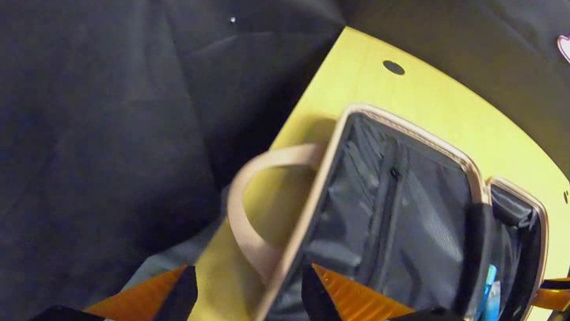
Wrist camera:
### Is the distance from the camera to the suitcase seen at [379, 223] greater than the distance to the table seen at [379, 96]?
no

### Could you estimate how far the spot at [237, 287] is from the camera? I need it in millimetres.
214 millimetres

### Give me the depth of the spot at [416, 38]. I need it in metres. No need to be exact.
0.49 metres

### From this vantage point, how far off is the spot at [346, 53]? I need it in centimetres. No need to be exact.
51 centimetres

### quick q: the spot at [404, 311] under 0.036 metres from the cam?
no

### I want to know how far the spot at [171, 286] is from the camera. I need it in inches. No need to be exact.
4 inches

